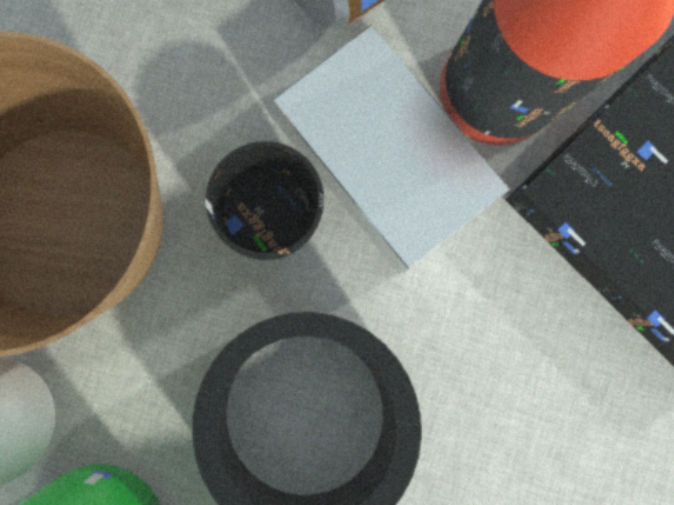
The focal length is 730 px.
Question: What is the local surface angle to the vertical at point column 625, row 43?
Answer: Approx. 26 deg

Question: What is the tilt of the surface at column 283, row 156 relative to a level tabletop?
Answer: Approx. 86 deg

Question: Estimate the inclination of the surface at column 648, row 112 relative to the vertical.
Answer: Approx. 90 deg

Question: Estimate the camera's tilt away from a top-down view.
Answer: Approx. 6 deg

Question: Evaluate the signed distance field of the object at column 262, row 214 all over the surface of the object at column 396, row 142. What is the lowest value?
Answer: Approx. 0.6 cm

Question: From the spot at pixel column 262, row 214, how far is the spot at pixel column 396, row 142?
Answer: Approx. 7.4 cm

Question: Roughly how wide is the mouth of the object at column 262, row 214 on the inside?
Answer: Approx. 4.8 cm

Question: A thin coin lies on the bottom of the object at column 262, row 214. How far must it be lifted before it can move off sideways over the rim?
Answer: Approx. 3.6 cm

